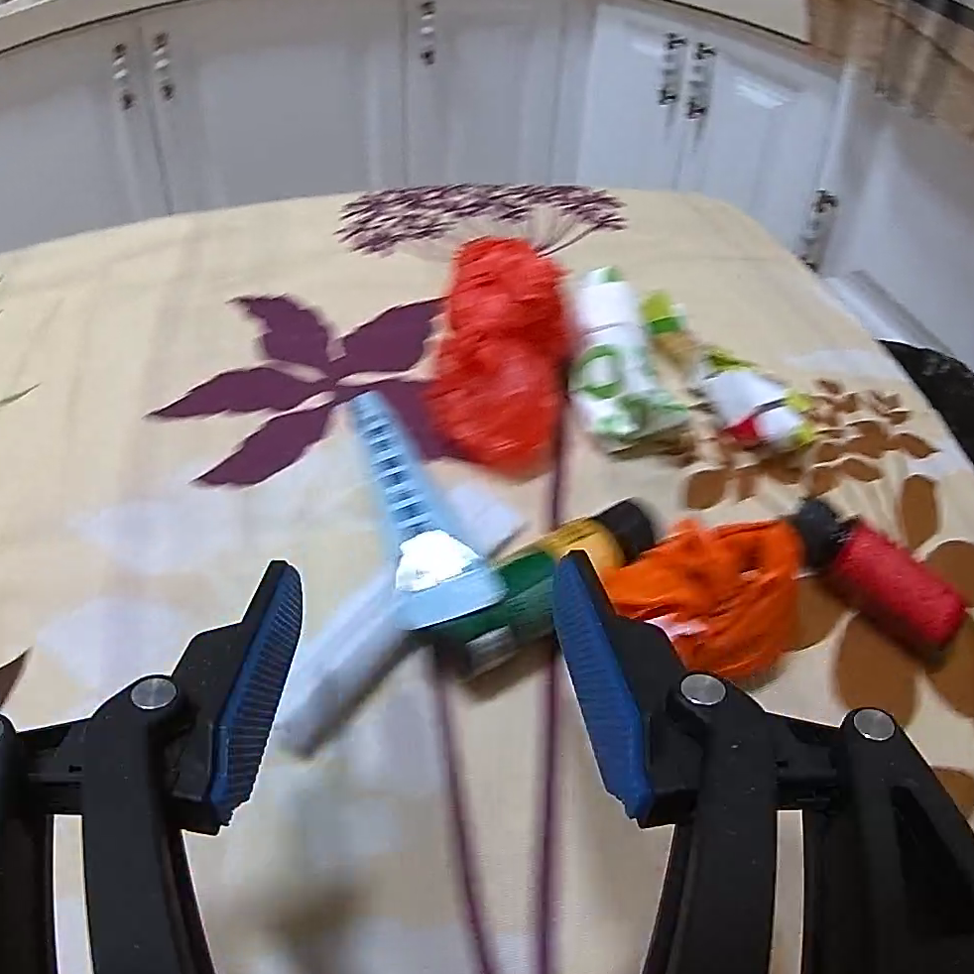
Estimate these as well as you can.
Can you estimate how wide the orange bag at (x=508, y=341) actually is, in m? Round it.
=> I'd say 0.04 meters.
